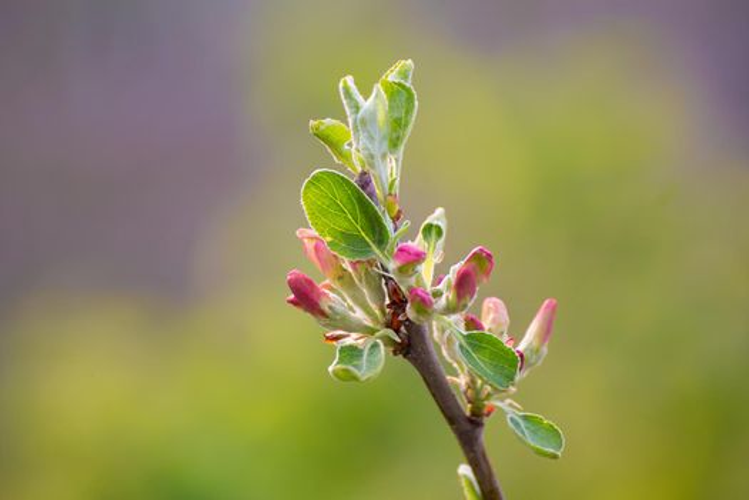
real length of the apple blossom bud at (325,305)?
around 2.2 cm
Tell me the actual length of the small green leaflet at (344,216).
around 2.3 cm
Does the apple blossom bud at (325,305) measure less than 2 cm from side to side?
yes
